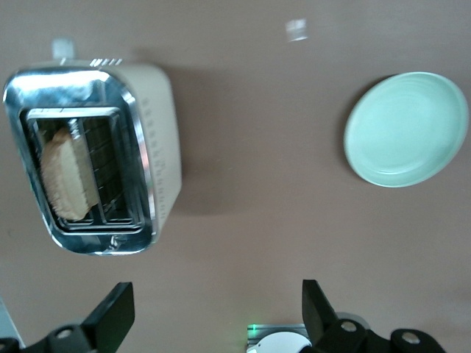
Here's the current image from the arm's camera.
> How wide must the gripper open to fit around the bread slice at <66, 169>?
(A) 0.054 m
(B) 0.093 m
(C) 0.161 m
(A) 0.054 m
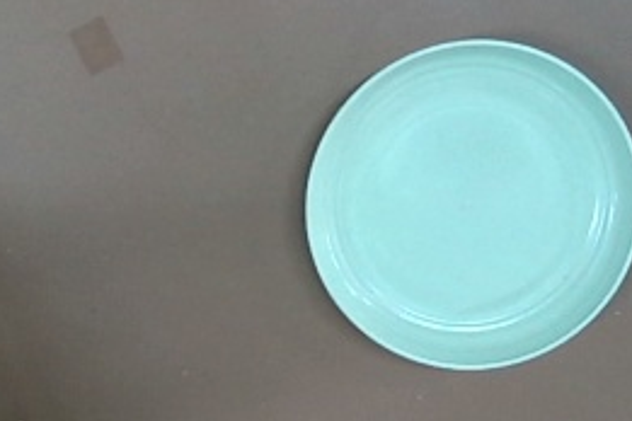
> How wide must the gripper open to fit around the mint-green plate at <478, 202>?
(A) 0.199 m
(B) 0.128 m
(A) 0.199 m
